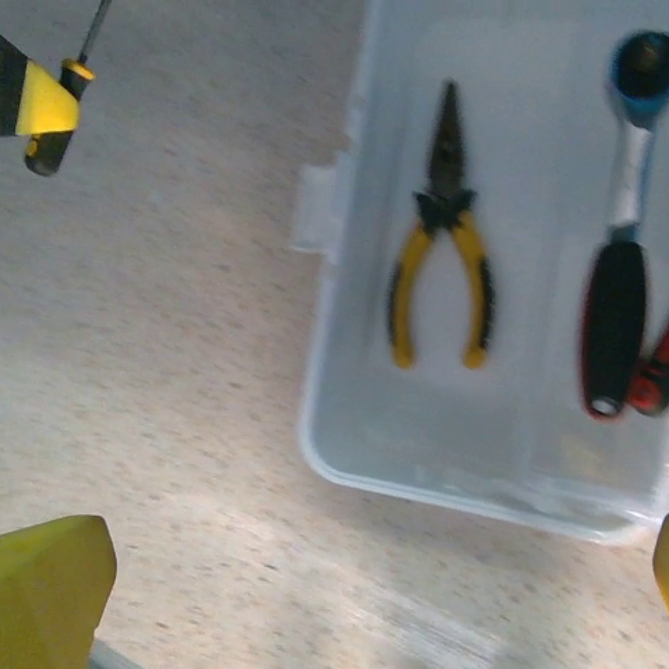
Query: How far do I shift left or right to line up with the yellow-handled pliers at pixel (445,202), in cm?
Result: Right by 3.7 cm.
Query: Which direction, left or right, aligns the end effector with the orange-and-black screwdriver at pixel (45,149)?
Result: Left.
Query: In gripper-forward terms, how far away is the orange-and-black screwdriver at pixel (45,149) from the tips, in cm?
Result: 21.9 cm.
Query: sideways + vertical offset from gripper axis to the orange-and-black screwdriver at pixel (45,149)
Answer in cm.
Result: Left by 16.9 cm / up by 3.8 cm.
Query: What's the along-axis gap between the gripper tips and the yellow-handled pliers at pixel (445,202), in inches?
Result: 9.3 in.
